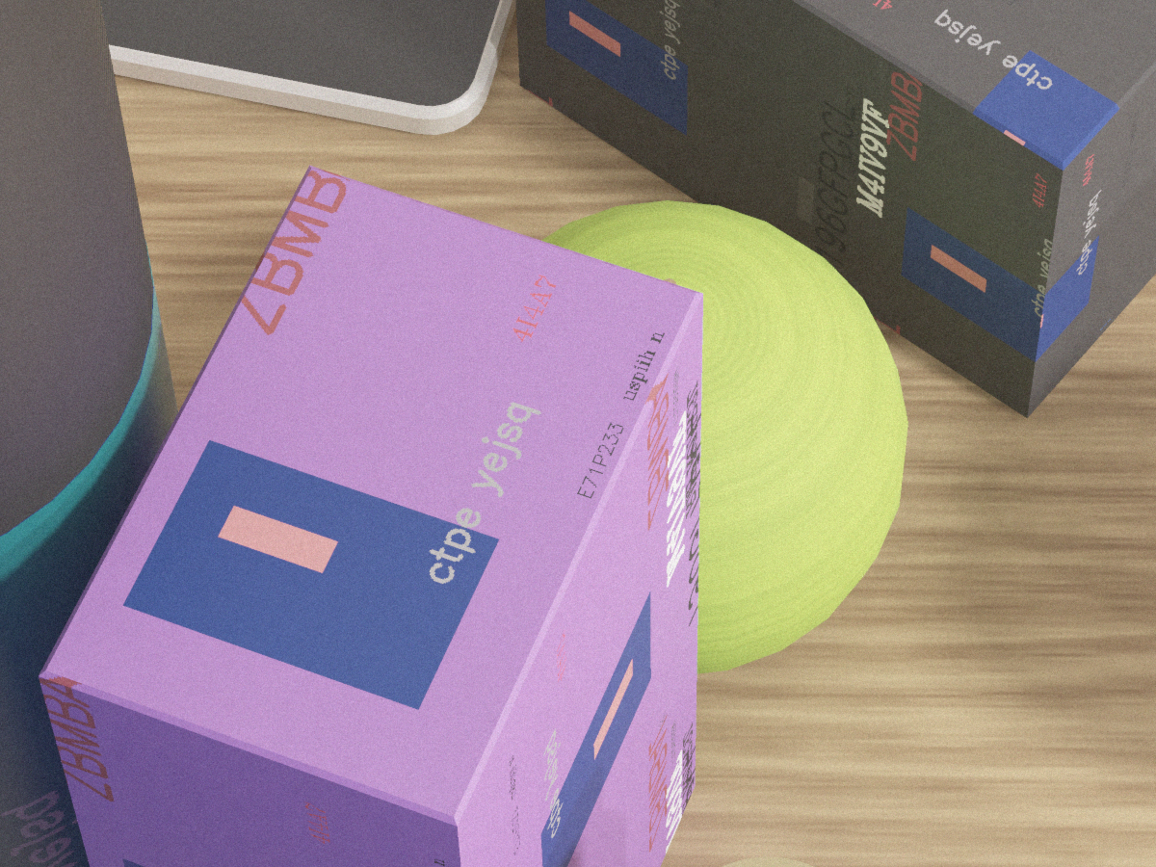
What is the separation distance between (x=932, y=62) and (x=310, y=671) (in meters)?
0.20

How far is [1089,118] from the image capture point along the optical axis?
2.269 ft

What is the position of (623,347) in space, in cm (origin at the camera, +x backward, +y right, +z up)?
(-57.8, 0.6, 1.2)

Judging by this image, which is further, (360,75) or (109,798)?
(360,75)

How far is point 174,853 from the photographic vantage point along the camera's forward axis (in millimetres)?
587

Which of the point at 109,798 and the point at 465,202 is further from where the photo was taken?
the point at 465,202

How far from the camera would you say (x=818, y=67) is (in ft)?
2.35

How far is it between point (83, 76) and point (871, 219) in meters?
0.25

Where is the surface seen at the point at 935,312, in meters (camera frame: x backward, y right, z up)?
(-0.749, 0.065, 0.022)

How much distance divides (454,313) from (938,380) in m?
0.20

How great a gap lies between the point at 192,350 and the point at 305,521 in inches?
8.10

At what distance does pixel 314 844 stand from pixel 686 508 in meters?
0.09

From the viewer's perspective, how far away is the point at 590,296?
1.913ft

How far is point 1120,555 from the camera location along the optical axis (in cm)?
73.9

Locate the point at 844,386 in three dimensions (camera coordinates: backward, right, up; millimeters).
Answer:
(-683, 44, 8)

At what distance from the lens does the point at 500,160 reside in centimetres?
78.7

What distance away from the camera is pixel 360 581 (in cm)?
55.9

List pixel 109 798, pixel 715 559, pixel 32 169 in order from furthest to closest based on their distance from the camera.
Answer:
pixel 715 559 > pixel 109 798 > pixel 32 169

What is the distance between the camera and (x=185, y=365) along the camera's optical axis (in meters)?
0.76

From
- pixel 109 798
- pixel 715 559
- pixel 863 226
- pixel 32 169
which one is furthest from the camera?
pixel 863 226

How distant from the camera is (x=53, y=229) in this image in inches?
20.78

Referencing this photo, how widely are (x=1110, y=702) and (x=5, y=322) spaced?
0.863 ft
